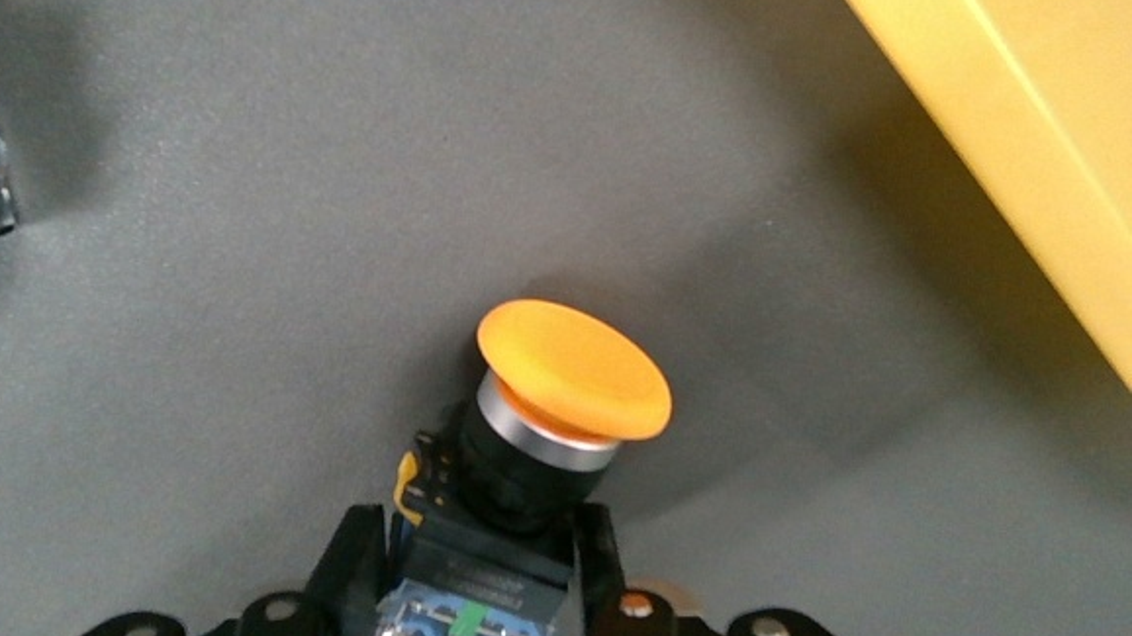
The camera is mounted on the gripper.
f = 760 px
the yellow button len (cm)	3.9
